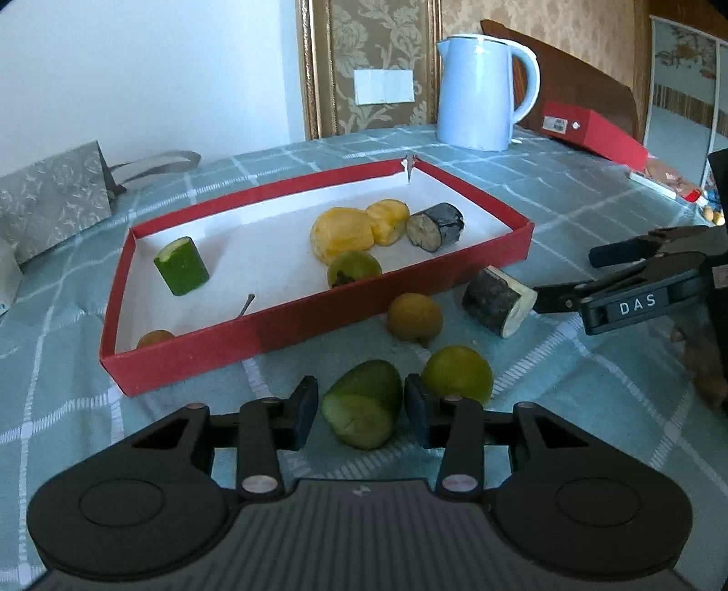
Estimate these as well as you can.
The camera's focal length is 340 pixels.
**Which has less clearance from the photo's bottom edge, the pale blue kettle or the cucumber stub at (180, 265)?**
the cucumber stub

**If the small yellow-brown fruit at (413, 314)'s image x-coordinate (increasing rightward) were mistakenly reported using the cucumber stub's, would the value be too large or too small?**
too small

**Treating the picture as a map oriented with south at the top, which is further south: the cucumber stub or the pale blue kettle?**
the pale blue kettle

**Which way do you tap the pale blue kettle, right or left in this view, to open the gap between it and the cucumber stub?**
right

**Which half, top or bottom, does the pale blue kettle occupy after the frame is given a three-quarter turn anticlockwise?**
bottom

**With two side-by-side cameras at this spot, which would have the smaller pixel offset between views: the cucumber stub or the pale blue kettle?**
the pale blue kettle

